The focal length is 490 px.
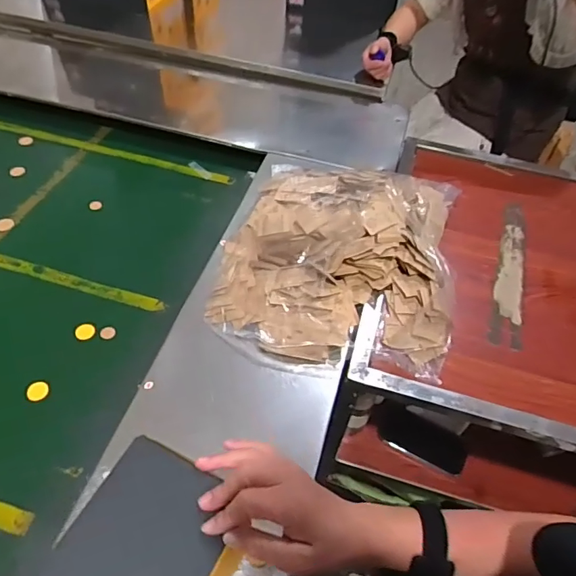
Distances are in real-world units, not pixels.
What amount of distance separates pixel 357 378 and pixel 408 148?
0.569 meters

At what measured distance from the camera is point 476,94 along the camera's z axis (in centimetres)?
118.8

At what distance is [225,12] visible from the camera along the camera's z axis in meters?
1.883

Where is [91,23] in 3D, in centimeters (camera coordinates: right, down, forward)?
(-57.9, -78.1, 143.3)

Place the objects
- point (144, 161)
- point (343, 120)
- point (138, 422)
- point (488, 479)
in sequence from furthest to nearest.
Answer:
point (343, 120)
point (144, 161)
point (488, 479)
point (138, 422)

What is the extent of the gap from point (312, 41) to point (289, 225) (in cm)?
86.0

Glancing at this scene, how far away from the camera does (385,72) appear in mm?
1132

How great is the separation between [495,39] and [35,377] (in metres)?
1.150

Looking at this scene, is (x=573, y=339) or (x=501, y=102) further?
(x=501, y=102)

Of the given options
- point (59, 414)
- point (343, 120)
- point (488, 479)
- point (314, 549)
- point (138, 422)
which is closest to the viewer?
point (314, 549)

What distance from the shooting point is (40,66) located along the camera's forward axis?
3.899ft

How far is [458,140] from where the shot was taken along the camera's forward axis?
1196mm

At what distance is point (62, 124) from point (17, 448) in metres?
0.768

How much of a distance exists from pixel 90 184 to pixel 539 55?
0.945 m

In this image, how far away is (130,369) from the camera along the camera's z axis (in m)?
0.800

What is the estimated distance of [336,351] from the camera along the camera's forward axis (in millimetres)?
741

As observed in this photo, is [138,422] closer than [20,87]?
Yes

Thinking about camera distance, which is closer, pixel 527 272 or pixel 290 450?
pixel 290 450

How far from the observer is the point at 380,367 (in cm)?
70.2

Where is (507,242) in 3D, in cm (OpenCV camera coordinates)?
(39.8, -8.3, 88.1)

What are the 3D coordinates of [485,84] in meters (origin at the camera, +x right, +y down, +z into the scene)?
(0.470, -0.485, 1.159)

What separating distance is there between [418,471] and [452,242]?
0.447 meters

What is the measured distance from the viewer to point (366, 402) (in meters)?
0.882
